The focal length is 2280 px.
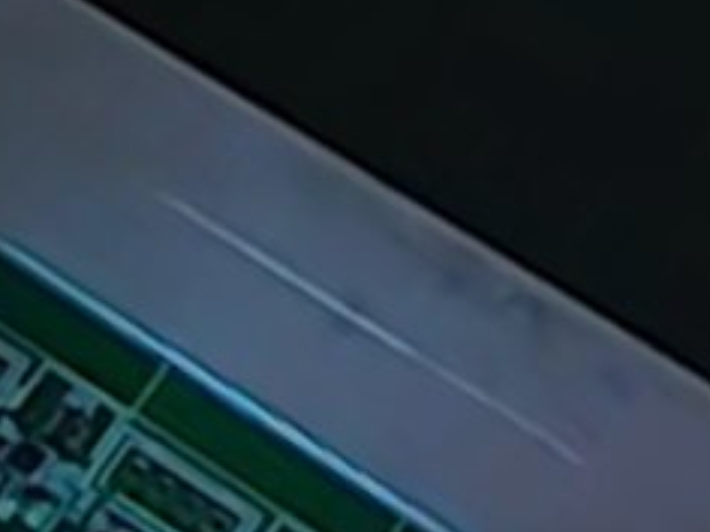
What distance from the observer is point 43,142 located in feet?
0.604

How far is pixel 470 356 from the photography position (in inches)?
7.11

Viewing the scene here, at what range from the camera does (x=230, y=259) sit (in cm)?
18.3

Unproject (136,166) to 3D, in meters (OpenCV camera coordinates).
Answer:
(-0.018, -0.008, 0.185)

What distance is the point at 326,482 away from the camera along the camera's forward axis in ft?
0.586

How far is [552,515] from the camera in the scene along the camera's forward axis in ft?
0.578

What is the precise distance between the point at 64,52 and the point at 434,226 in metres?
0.033

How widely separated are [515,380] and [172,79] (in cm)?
3.7

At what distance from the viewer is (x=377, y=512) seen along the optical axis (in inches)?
7.00

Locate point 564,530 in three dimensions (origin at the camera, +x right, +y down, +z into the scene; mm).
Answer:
(16, 20, 176)

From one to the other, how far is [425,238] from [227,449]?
2.3 cm

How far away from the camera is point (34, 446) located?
0.177m

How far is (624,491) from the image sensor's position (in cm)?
17.6

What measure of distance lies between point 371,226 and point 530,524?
27 millimetres

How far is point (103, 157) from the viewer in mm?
184

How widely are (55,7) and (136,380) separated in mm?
32

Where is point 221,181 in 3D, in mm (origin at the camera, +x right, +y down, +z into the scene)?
(-11, -7, 185)
